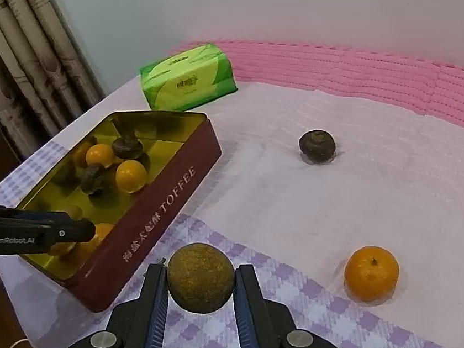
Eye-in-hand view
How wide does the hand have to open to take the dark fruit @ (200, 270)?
About 2.3 centimetres
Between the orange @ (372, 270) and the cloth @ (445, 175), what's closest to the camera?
The orange
